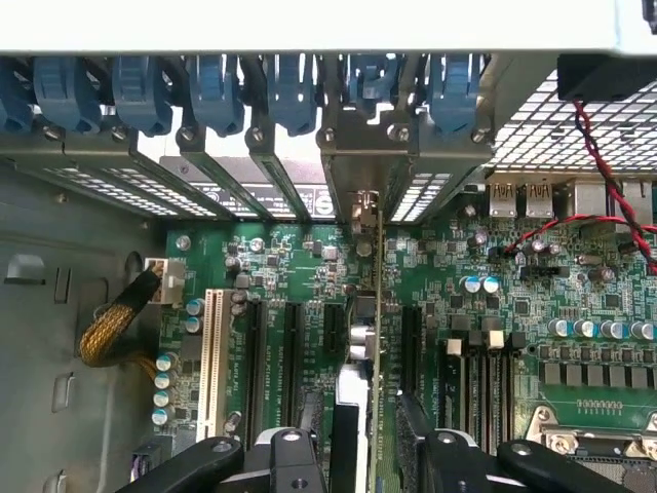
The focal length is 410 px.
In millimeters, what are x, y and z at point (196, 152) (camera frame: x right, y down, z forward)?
(-38, -29, 117)

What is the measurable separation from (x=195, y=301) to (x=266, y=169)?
0.113 metres

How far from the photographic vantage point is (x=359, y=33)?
0.071 metres

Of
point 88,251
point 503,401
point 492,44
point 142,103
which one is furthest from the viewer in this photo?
point 503,401

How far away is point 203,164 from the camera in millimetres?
128

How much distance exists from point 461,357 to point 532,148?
0.102 m

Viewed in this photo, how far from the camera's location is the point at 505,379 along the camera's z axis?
0.202 metres

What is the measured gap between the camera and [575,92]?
0.292 ft

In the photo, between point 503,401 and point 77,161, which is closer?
point 77,161

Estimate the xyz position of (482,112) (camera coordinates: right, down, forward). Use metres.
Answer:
(0.043, -0.038, 0.111)

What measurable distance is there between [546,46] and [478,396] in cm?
17.6

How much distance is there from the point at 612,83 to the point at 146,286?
0.170 meters

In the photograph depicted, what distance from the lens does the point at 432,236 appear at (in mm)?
216

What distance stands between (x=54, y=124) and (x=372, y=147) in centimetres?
9.2

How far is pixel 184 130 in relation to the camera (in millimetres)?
114

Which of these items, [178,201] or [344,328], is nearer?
[178,201]

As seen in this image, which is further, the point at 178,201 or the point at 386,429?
the point at 386,429

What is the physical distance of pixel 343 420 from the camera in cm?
13.7

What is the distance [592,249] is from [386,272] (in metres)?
0.109

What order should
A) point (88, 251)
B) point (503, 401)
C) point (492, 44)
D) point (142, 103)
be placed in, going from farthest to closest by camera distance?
point (503, 401) → point (88, 251) → point (142, 103) → point (492, 44)

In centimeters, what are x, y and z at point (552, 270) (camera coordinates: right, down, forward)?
(11.4, 1.0, 20.3)

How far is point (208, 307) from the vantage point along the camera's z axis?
20.7cm

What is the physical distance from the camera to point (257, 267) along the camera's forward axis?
22.1cm
